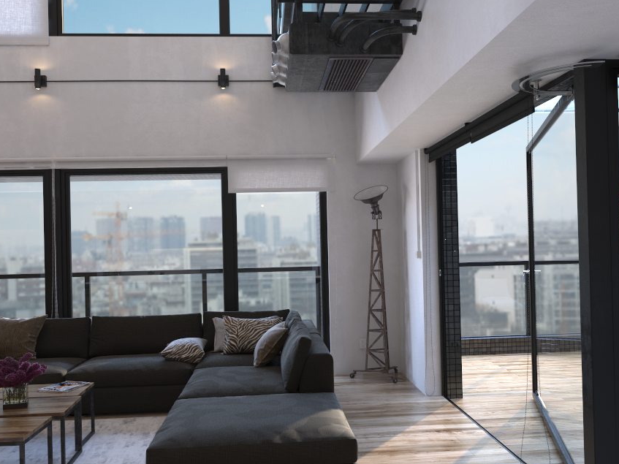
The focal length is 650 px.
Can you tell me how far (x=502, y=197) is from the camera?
41.9 metres

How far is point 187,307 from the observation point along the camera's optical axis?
248 inches

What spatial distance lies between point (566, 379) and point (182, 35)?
4669mm

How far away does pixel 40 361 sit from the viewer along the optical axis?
533 centimetres

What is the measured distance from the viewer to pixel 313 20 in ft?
15.2

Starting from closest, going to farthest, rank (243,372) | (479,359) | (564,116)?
(564,116)
(243,372)
(479,359)

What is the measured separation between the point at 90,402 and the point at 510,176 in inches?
1588

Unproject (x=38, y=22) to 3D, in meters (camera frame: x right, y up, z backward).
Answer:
(-2.55, 1.97, -6.16)

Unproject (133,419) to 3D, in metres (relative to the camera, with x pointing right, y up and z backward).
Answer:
(-1.31, -1.39, -4.81)

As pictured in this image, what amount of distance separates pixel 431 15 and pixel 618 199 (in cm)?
135

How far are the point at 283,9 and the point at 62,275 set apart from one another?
3344 mm

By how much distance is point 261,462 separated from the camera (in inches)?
119

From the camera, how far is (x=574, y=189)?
10.6 feet

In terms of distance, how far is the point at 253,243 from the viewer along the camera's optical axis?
634cm

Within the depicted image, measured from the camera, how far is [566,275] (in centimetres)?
354

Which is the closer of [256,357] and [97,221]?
[256,357]

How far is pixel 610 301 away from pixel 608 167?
0.58m

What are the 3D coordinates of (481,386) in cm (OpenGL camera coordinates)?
(155, -139, -579)

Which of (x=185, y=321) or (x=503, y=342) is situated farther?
(x=503, y=342)

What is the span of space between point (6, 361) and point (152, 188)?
9.00ft

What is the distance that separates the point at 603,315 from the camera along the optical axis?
9.15 ft

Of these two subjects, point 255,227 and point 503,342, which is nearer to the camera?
point 255,227

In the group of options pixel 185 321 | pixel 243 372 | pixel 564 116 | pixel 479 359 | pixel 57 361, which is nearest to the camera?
pixel 564 116
